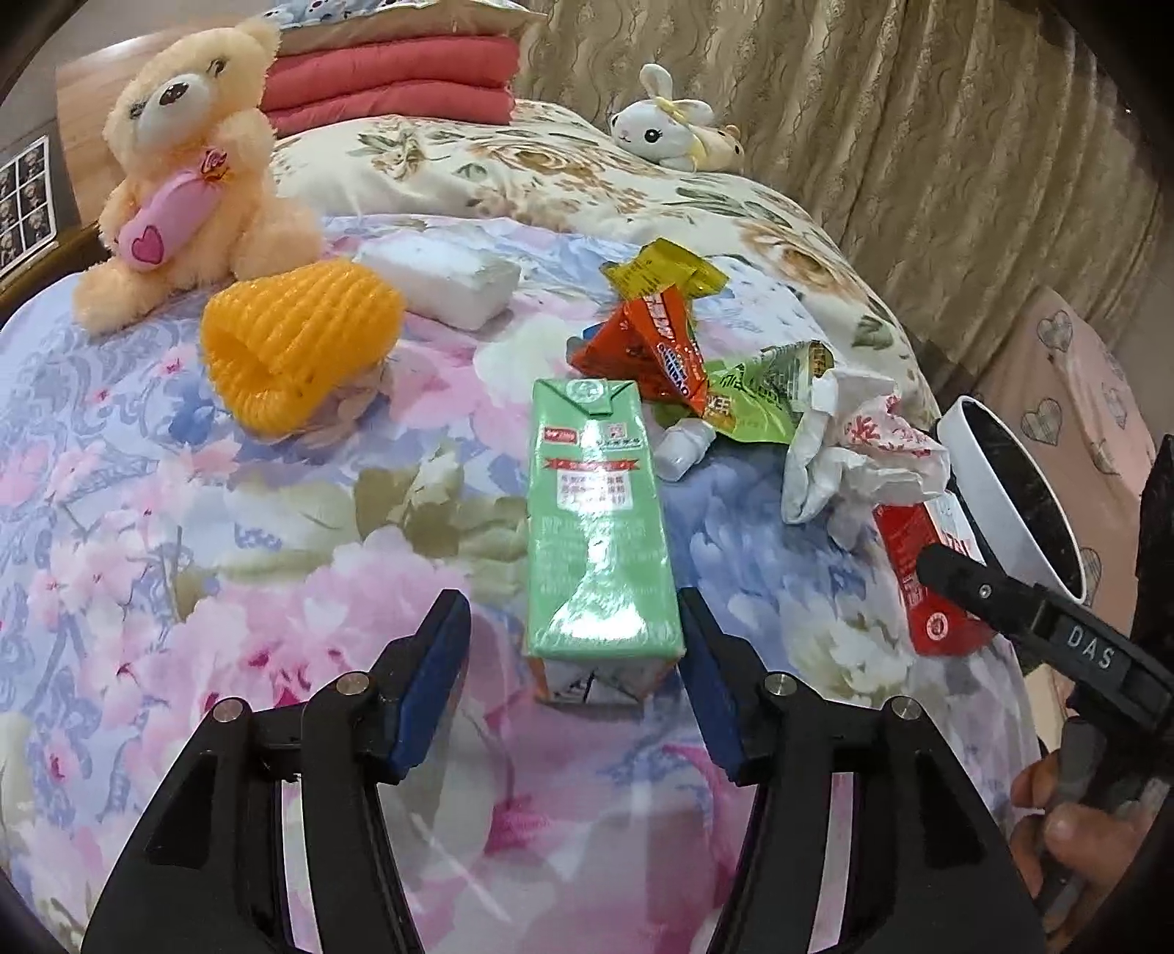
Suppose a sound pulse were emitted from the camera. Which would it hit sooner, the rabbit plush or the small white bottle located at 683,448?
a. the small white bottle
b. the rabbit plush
a

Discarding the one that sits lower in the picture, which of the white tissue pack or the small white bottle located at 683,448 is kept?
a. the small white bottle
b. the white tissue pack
b

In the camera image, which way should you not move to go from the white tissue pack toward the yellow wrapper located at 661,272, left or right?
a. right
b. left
b

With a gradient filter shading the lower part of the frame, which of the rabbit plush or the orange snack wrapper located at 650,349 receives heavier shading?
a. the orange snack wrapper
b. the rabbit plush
a

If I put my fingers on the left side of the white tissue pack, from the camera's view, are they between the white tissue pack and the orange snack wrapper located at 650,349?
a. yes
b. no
b

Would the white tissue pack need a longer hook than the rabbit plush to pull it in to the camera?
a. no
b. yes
a

